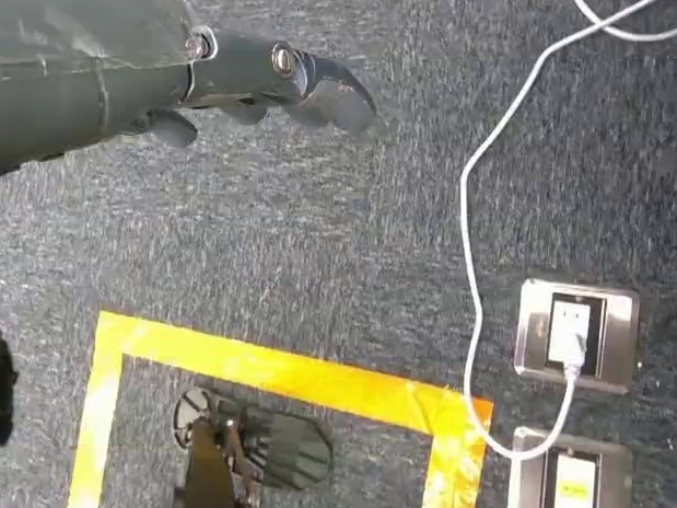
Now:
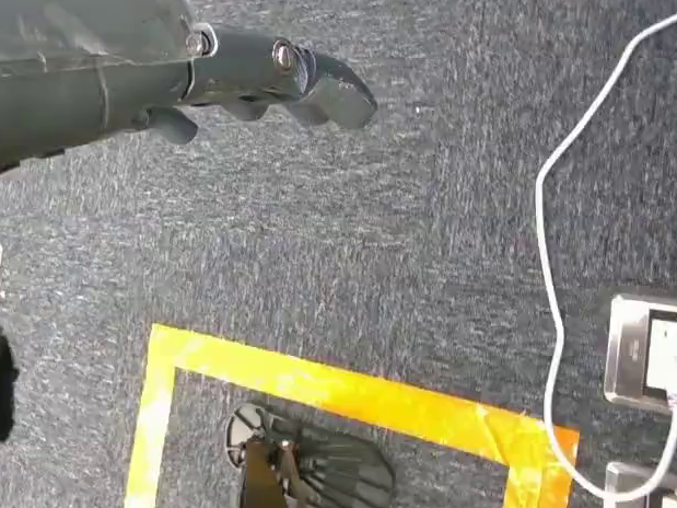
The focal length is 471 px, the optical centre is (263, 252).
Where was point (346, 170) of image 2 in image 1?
[290, 162]
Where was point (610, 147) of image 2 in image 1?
[523, 148]
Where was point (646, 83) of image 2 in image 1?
[554, 92]
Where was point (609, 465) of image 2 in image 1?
[516, 430]
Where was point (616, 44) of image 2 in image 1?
[529, 55]
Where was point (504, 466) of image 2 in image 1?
[429, 436]
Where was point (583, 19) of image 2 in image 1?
[503, 31]
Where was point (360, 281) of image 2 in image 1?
[302, 269]
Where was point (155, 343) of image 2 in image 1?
[103, 330]
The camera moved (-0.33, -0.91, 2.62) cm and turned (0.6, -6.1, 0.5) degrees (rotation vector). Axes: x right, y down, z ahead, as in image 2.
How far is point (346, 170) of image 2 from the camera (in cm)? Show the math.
In image 1: (290, 162)
Lens distortion: small
Without the rotation = (290, 162) rotated by (-0.6, 6.1, -0.5) degrees = (340, 166)
Parallax in x = 340 − 346 = -6 px, too small to triangulate
Depth ≈ 63.6 cm
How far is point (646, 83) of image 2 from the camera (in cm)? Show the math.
In image 1: (554, 92)
Lens distortion: too large to triangulate
Depth ≈ 49.6 cm
